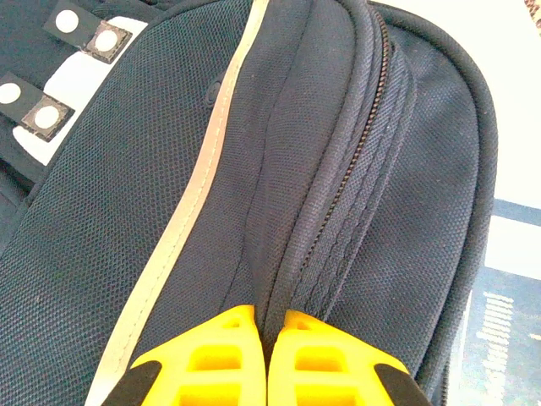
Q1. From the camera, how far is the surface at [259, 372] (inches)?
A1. About 2.4 inches.

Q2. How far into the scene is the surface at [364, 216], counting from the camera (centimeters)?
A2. The surface at [364, 216] sits about 9.2 centimeters away.

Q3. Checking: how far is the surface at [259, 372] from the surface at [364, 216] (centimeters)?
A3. My estimate is 5.1 centimeters.

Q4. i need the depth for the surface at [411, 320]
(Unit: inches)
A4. Its depth is about 3.6 inches.

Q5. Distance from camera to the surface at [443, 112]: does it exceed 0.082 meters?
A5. Yes.

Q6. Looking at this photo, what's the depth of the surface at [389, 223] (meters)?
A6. The surface at [389, 223] sits about 0.101 meters away.

